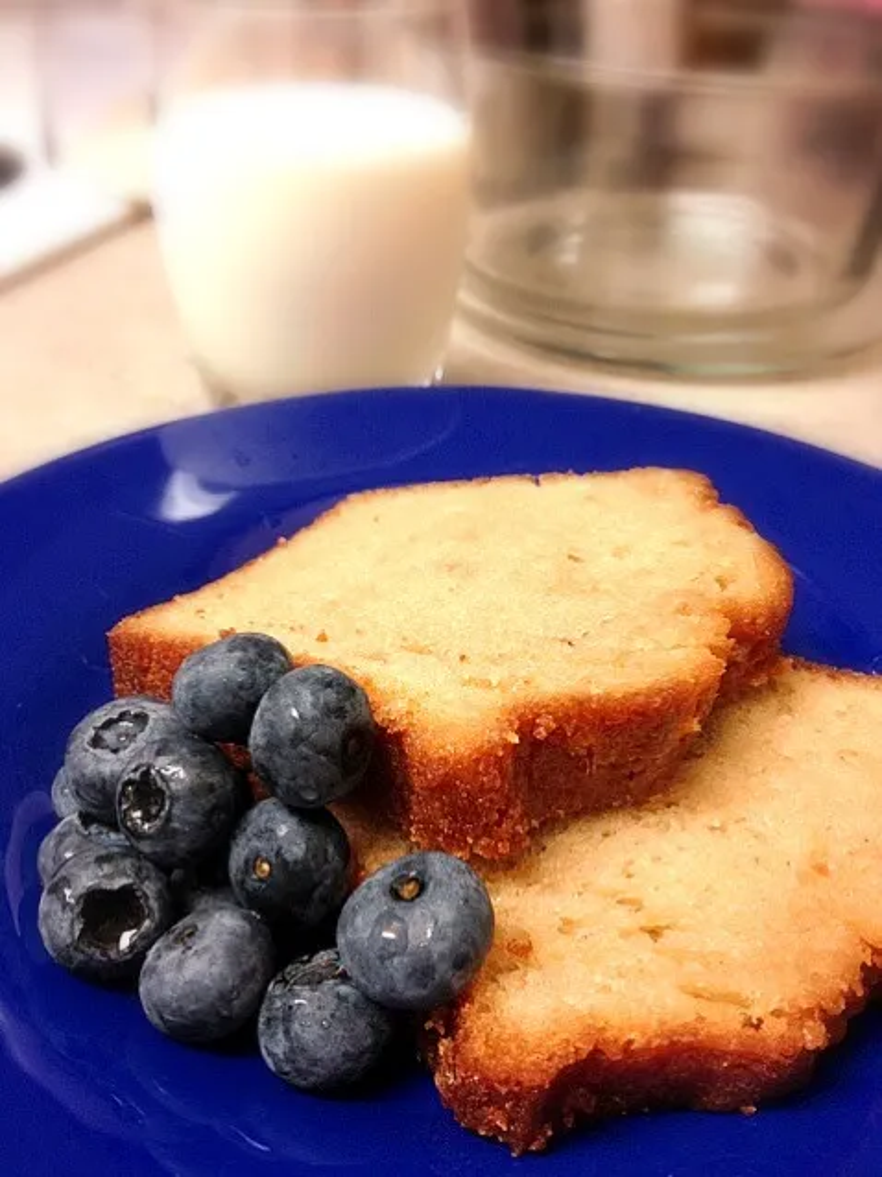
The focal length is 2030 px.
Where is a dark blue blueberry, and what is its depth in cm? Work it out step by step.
Location: (416, 930)
Opposite edges: (362, 991), (471, 869)
Size in the image = sqrt((471 - 362)**2 + (991 - 869)**2) = 164 px
Real size ~ 1.9 cm
Depth = focal length * real size / size in the image = 2030 * 1.9 / 164 = 23.5 cm
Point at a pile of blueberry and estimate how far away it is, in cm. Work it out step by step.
Location: (250, 871)
Opposite edges: (91, 713), (393, 1030)
Size in the image = sqrt((393 - 91)**2 + (1030 - 713)**2) = 438 px
Real size ~ 5.2 cm
Depth = focal length * real size / size in the image = 2030 * 5.2 / 438 = 24.1 cm
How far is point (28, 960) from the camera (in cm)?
24.4
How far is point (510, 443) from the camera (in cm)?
34.0
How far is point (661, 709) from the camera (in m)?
0.26
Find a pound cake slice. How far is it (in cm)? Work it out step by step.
Location: (504, 635)
Opposite edges: (111, 652), (781, 630)
Size in the image = sqrt((781 - 111)**2 + (652 - 630)**2) = 670 px
Real size ~ 9.3 cm
Depth = focal length * real size / size in the image = 2030 * 9.3 / 670 = 28.2 cm
